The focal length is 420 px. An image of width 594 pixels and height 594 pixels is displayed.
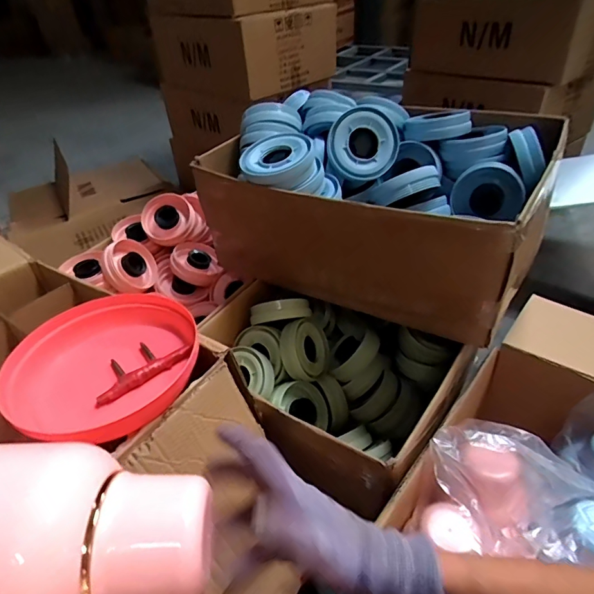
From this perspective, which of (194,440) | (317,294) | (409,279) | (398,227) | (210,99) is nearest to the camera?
(194,440)

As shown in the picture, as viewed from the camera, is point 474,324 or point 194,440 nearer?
point 194,440

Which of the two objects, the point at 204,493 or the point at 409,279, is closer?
the point at 204,493

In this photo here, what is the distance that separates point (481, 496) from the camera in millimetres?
597

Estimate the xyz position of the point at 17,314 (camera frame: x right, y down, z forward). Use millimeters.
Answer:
(-443, 28, 670)

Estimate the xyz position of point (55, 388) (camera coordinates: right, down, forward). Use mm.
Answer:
(-300, 114, 526)

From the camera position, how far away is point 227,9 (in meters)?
1.488

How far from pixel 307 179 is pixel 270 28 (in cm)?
115.9

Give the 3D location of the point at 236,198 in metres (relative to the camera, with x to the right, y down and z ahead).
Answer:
(-0.116, -0.191, 0.818)

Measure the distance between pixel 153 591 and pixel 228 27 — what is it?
5.657 feet

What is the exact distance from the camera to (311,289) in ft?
2.801

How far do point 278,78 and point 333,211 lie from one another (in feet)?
4.169

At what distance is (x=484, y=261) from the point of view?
0.626m

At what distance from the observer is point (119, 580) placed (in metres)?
0.252

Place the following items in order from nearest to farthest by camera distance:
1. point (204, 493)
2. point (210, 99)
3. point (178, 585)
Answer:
point (178, 585) → point (204, 493) → point (210, 99)

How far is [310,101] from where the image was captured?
938mm

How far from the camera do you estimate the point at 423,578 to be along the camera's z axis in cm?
27.5

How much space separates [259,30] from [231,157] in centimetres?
95.0

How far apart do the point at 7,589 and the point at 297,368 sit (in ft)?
2.080

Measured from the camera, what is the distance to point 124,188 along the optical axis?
2.168 metres

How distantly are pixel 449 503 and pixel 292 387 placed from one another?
389 mm

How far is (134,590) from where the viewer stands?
0.252 metres

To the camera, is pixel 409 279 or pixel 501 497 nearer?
pixel 501 497
